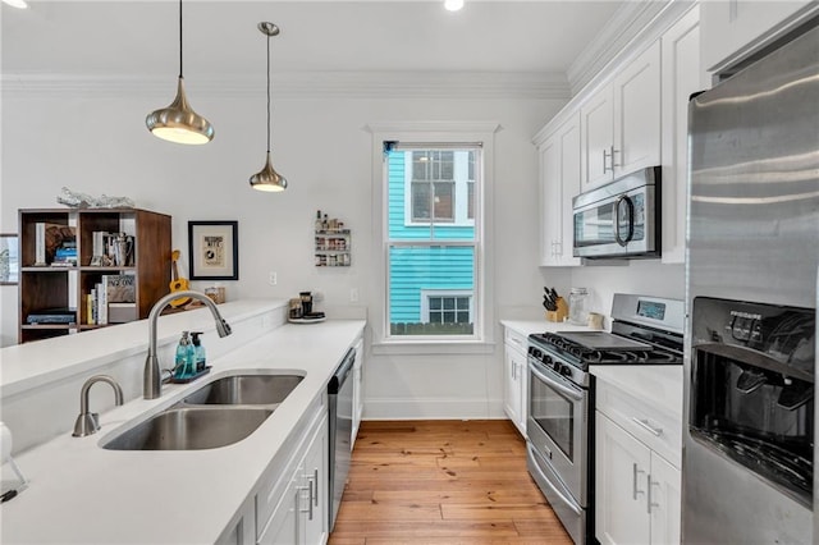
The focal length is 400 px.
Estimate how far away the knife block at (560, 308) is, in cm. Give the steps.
Endpoints: (559, 296), (559, 322)
Physical span ≈ 21.7 cm
Apparent span = 322 - 296 = 26 px
Depth = focal length * physical span / apparent span = 400 * 21.7 / 26 = 333.8 cm
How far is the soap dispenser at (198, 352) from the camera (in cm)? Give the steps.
Endpoints: (196, 331), (202, 371)
Physical span ≈ 16.9 cm
Apparent span = sqrt((202 - 196)^2 + (371 - 331)^2) = 40 px
Depth = focal length * physical span / apparent span = 400 * 16.9 / 40 = 169.0 cm
